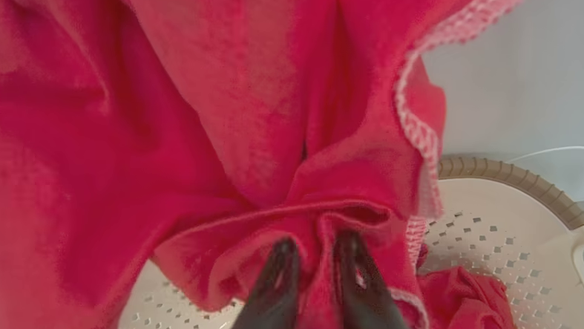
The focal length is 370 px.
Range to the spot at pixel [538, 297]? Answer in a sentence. From where the picture was taken, the spot at pixel [538, 297] is about 19.9 cm away.
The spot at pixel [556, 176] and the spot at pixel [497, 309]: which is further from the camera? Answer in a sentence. For the spot at pixel [556, 176] versus the spot at pixel [497, 309], the deeper object is the spot at pixel [556, 176].
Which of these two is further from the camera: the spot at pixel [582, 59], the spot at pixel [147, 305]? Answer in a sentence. Of the spot at pixel [582, 59] and the spot at pixel [147, 305], the more remote from the camera is the spot at pixel [147, 305].
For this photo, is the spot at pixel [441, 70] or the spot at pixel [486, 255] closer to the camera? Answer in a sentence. When the spot at pixel [441, 70] and the spot at pixel [486, 255] are compared by distance to the camera, the closer is the spot at pixel [441, 70].
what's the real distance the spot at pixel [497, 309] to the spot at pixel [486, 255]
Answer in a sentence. The distance from the spot at pixel [497, 309] to the spot at pixel [486, 255] is 3.4 cm.
